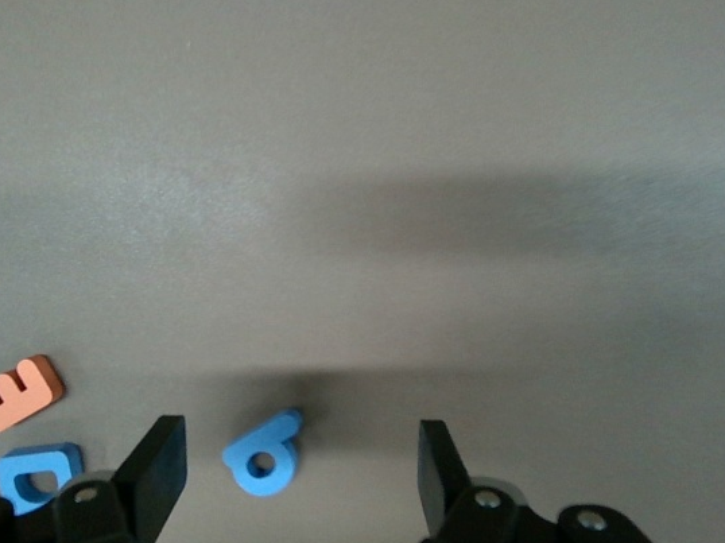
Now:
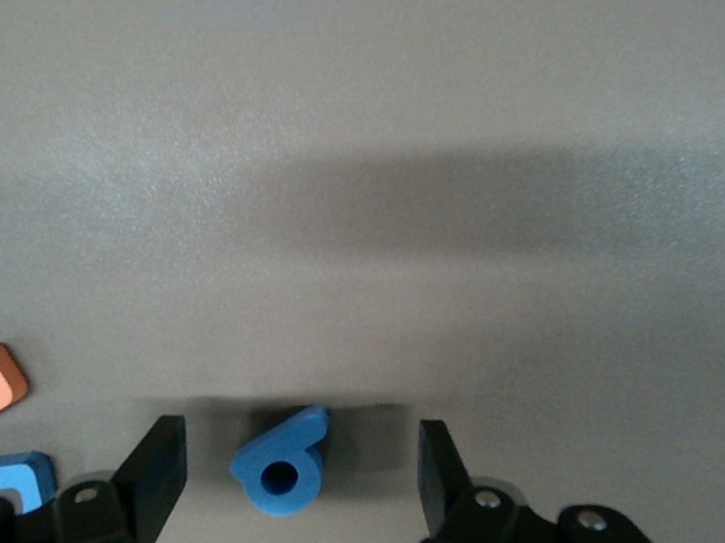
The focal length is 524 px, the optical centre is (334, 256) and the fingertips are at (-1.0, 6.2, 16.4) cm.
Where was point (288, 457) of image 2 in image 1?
[268, 448]
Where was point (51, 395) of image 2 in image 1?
[82, 396]
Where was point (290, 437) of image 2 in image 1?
[269, 432]
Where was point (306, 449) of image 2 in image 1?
[282, 442]
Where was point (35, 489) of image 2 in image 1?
[68, 472]
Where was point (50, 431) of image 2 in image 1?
[80, 426]
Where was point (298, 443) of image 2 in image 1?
[275, 438]
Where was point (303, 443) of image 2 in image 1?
[280, 438]
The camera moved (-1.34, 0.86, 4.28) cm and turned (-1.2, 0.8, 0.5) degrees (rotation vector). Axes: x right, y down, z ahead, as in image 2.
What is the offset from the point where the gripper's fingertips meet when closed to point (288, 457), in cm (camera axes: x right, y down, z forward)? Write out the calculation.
Match in image 1: (268, 448)
Lens distortion: small
With the camera's turn undone = (268, 448) rotated by (1.2, -0.8, -0.5) degrees = (263, 437)
Parallax in x = 263 − 288 = -25 px
Pixels from centre = 263 − 334 = -71 px
Depth = (focal length × move right − pixels from centre × move ahead) / parallax = (524 × (-1.34) − (-71) × 4.28) / (-25) = (-702.16 − (-303.88)) / (-25) = -398.28 / (-25) = 15.9 cm
Right of the camera = (x − centre x) × depth / focal length = (288 − 334) × 15.9 / 524 = -1.4 cm
Down from the camera = (y − centre y) × depth / focal length = (457 − 256) × 15.9 / 524 = 6.1 cm
From the fingertips = (right, down, depth) − fingertips = (-1.4, 6.1, 15.9) − (-1.0, 6.2, 16.4) = (-0.4, -0.1, -0.5) cm
Would the fingertips close on that exact spot? yes
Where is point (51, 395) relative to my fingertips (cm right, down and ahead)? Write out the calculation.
Match in image 1: (82, 396)
Lens distortion: small
With the camera's turn undone = (82, 396) rotated by (1.2, -0.8, -0.5) degrees = (76, 387)
Parallax in x = 76 − 51 = 25 px
Pixels from centre = 76 − 334 = -258 px
Depth = (focal length × move right − pixels from centre × move ahead) / parallax = (524 × (-1.34) − (-258) × 4.28) / 25 = (-702.16 − (-1104.24)) / 25 = 402.08 / 25 = 16.1 cm
Right of the camera = (x − centre x) × depth / focal length = (51 − 334) × 16.1 / 524 = -8.7 cm
Down from the camera = (y − centre y) × depth / focal length = (395 − 256) × 16.1 / 524 = 4.3 cm
From the fingertips = (right, down, depth) − fingertips = (-8.7, 4.3, 16.1) − (-1.0, 6.2, 16.4) = (-7.7, -1.9, -0.3) cm
Would the fingertips close on that exact spot? no
